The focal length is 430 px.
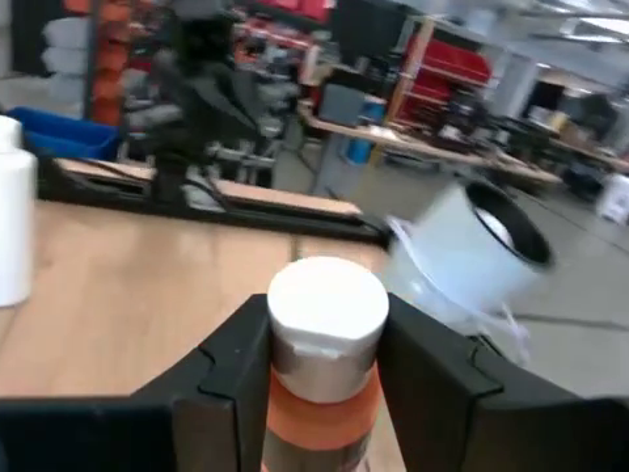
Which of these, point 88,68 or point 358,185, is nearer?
point 88,68

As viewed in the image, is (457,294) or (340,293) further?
(457,294)

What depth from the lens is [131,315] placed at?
399mm

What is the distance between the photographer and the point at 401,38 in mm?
4436

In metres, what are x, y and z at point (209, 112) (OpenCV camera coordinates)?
(-0.093, -0.109, 0.368)

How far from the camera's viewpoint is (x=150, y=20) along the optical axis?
192.1 cm

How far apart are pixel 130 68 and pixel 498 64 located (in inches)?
162.13

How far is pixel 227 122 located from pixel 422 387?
0.32 m

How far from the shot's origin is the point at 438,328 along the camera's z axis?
85 mm

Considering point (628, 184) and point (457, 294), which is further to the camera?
point (628, 184)

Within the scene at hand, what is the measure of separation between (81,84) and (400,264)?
2.36 meters

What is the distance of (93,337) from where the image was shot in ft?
1.18

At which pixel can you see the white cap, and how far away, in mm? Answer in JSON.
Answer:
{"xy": [328, 311], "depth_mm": 90}

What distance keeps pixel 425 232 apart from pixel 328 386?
1.039 feet

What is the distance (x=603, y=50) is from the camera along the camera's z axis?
497.9 centimetres

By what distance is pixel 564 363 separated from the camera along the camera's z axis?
2.27 m

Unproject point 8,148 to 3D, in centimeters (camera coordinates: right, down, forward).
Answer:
(-23.6, -6.7, 30.9)

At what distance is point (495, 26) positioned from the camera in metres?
4.81
